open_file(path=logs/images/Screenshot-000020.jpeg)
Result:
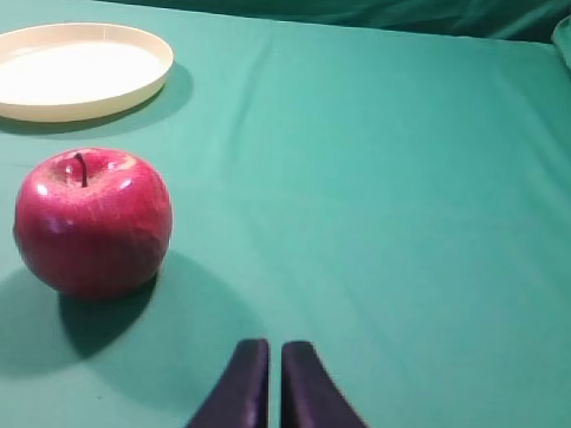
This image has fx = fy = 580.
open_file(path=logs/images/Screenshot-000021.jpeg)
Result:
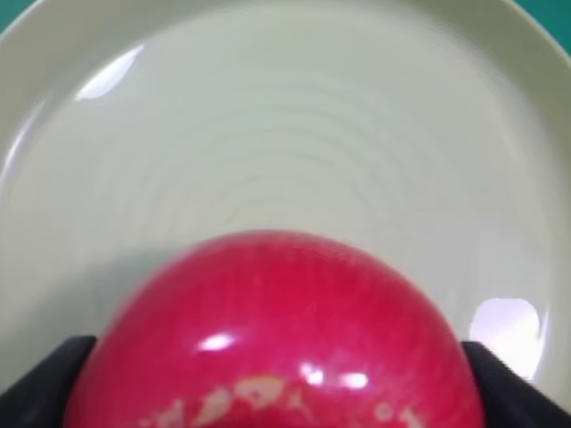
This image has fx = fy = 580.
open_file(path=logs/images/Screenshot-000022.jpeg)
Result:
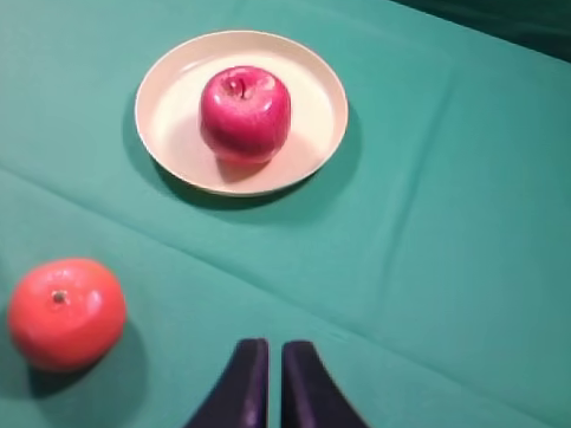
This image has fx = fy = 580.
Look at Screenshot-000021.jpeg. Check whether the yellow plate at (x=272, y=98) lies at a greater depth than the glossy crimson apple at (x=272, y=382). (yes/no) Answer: Yes.
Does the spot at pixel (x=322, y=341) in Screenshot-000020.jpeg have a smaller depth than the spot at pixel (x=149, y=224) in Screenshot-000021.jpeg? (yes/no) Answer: No.
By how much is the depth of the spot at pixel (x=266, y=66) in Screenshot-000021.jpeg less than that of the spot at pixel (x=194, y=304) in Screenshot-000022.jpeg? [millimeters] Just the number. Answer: 261
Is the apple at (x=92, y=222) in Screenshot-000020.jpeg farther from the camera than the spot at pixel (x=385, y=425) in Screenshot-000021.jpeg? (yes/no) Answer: Yes.
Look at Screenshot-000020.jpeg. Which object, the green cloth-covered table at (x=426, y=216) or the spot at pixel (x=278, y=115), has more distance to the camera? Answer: spot at pixel (x=278, y=115)
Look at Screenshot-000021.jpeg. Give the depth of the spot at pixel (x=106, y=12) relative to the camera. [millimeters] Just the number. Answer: 163
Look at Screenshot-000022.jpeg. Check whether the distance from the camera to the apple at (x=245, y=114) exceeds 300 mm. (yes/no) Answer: Yes.
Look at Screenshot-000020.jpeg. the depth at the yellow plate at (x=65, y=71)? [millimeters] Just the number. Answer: 536
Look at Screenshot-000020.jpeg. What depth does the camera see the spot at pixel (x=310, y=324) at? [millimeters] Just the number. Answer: 307
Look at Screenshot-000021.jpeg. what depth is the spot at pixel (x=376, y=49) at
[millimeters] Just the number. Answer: 172
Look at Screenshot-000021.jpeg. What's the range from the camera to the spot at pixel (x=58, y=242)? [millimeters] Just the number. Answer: 158
